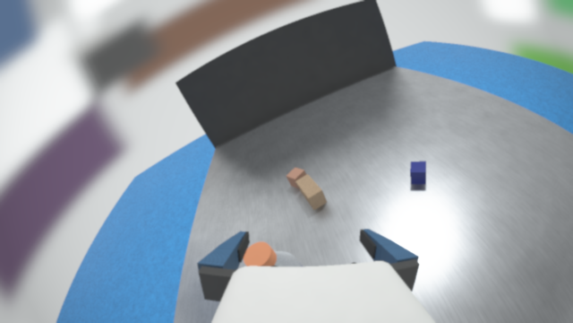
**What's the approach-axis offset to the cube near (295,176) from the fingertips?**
12.0 inches

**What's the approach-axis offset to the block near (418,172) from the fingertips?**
6.8 inches

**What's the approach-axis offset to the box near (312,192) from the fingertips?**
9.3 inches

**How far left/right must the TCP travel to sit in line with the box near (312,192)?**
right by 1.1 inches

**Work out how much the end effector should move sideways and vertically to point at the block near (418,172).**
right by 8.0 inches, then up by 0.9 inches

